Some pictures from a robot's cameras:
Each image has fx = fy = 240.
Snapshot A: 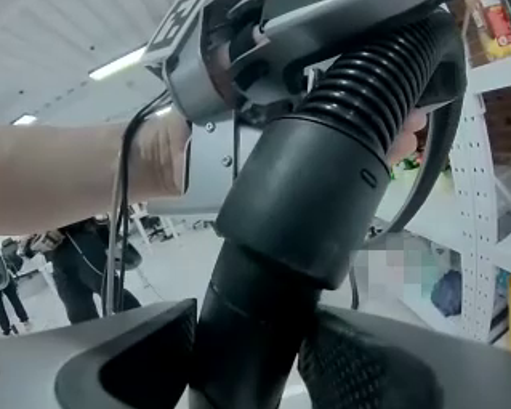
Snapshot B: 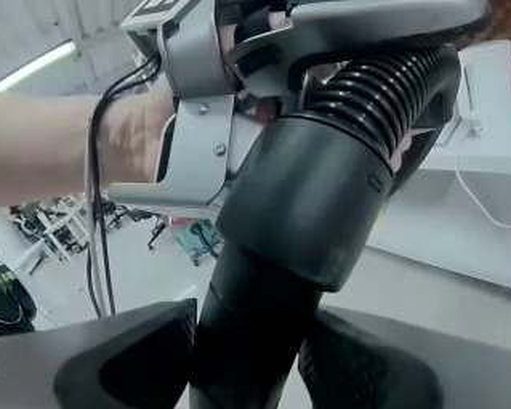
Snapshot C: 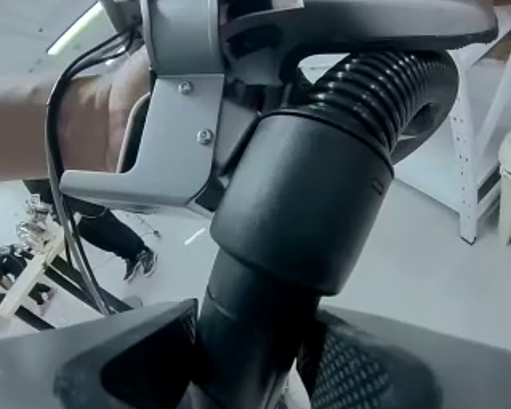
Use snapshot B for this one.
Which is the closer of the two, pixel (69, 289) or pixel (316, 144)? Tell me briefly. Pixel (316, 144) is nearer the lens.
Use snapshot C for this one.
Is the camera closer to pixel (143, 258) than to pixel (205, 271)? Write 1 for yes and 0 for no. 0
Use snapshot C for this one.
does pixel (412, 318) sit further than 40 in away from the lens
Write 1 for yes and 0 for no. 0
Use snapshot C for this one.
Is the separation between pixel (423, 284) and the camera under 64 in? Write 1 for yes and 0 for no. 1
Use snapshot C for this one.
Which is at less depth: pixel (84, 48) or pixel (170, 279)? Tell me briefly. Going with pixel (170, 279).
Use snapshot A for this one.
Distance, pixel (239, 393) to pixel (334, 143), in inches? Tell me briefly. I'd say 4.4 in.
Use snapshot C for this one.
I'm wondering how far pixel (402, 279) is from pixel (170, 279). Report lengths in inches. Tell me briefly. My estimate is 59.9 in.
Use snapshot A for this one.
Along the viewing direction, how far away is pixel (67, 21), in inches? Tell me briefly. 62.8 in from the camera.
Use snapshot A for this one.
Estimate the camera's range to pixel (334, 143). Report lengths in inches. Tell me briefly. The depth is 3.2 in.
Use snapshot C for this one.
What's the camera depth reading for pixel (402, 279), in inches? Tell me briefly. I'd say 31.1 in.
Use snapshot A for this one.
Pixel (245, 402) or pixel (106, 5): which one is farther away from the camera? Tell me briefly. Pixel (106, 5), by depth.
